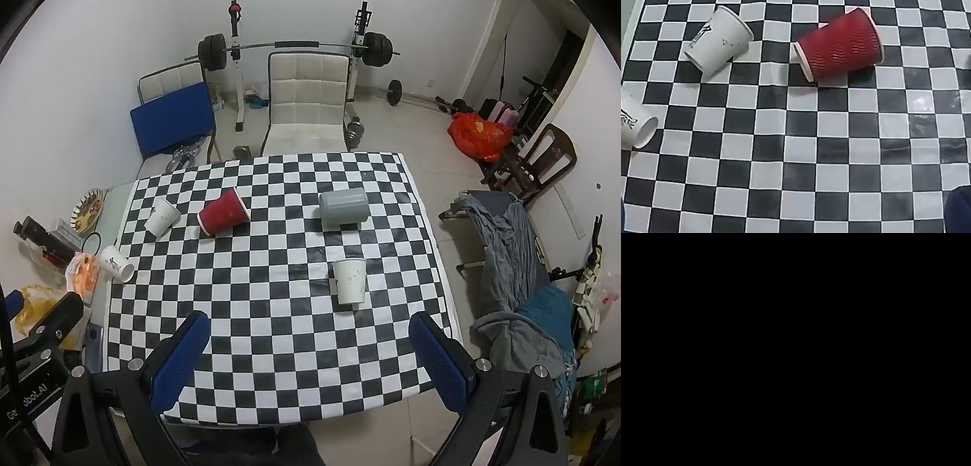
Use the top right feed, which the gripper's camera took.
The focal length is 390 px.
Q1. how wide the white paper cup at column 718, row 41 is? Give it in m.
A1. Approximately 0.064 m.

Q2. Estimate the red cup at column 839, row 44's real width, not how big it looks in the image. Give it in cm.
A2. Looks like 7.7 cm.

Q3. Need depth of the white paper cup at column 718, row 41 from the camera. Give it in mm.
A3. 556 mm from the camera.

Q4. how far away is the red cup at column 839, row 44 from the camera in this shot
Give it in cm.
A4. Roughly 53.0 cm.

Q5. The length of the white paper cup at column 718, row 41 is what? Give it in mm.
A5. close to 95 mm

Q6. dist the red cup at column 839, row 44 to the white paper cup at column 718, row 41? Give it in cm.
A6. It comes to 17.1 cm.

